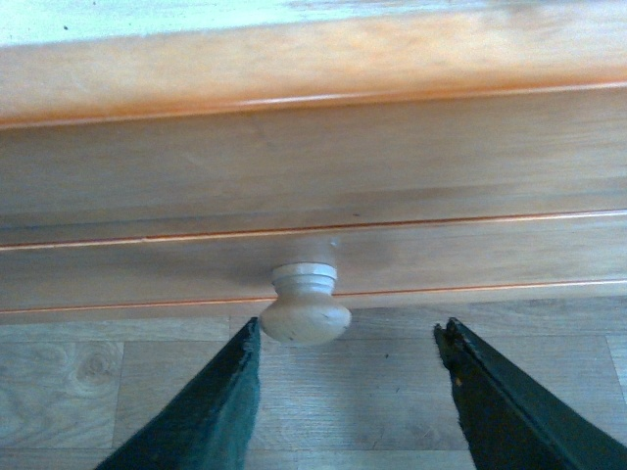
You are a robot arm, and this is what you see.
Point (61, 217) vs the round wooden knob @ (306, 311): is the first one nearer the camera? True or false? True.
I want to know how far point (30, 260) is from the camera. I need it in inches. 3.4 inches.
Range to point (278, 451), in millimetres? 391 millimetres.
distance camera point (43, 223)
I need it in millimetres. 71 millimetres.
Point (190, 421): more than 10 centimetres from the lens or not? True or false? False.
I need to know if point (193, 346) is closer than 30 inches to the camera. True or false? True.
